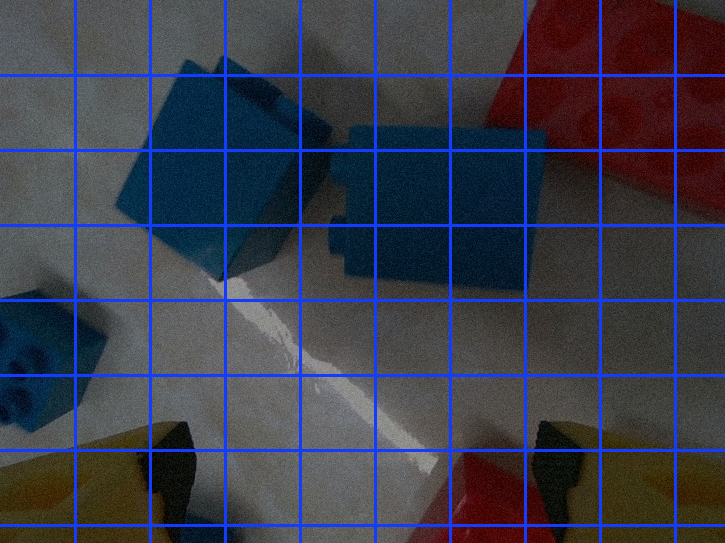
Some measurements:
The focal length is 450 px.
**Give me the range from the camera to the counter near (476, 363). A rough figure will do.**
around 0.13 meters

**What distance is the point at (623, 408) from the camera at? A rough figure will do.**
around 0.12 meters

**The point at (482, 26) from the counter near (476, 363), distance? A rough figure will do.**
around 0.09 meters

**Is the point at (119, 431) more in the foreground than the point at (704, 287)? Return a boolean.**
false

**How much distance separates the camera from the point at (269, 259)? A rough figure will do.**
around 0.13 meters

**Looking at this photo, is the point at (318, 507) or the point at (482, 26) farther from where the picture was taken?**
the point at (318, 507)

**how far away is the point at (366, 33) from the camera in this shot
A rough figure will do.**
around 0.12 meters

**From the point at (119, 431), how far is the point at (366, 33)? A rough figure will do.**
around 0.15 meters

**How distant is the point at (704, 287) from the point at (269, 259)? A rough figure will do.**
around 0.11 meters

